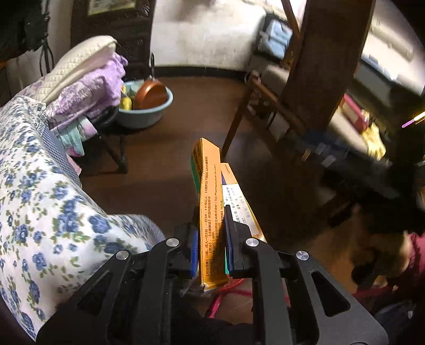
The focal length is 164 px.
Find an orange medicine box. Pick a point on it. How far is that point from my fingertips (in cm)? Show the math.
Where the fingertips would meet: pixel (212, 211), depth: about 13.1 cm
Orange medicine box: pixel (210, 212), depth: about 10.1 cm
Ahead = object depth - fingertip depth = 10.1 - 13.1 = -3.0 cm
Right of the fingertips: about -0.2 cm
Down from the fingertips: about -0.7 cm
Straight-line distance = sqrt(ahead^2 + right^2 + down^2) = sqrt((-3.0)^2 + (-0.2)^2 + (-0.7)^2) = 3.1 cm
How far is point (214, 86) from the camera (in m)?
1.365
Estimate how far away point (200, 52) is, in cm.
121.3
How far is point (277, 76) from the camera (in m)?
0.459
